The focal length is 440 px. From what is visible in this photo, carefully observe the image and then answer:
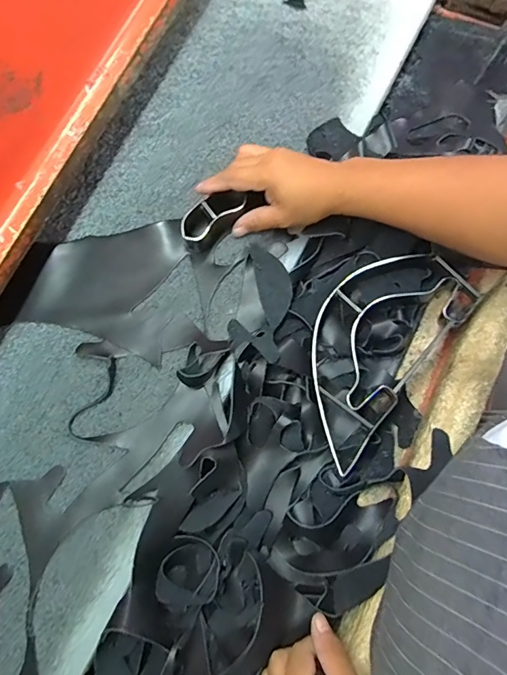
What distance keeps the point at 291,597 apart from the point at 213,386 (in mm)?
207

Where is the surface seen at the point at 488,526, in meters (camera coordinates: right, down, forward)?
(0.126, 0.101, 0.235)

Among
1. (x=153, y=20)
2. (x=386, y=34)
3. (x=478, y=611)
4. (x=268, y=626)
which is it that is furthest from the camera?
(x=386, y=34)

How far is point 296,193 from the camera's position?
42.1 centimetres

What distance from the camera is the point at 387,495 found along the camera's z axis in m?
0.429

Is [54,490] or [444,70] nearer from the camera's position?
[54,490]

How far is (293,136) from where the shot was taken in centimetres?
50.7

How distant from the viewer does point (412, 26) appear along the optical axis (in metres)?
0.539

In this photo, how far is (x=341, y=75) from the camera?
1.724 ft

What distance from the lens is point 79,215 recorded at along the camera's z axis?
489mm

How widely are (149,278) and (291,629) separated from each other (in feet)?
1.191

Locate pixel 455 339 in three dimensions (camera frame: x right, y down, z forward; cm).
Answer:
(21.0, 0.2, 45.6)

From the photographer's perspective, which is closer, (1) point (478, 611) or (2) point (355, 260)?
(1) point (478, 611)

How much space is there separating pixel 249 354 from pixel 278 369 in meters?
0.033

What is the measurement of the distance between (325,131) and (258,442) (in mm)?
341

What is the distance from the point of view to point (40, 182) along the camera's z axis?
41.9 cm

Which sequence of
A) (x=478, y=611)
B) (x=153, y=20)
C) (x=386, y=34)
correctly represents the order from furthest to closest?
1. (x=386, y=34)
2. (x=153, y=20)
3. (x=478, y=611)

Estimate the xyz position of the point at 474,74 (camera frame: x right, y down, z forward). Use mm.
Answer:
(275, -329, 548)

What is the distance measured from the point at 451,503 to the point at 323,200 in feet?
0.931

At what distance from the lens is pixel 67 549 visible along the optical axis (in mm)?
413

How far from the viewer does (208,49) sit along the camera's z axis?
1.752 ft

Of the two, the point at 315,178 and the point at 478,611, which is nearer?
the point at 478,611

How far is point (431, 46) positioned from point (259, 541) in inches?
24.81
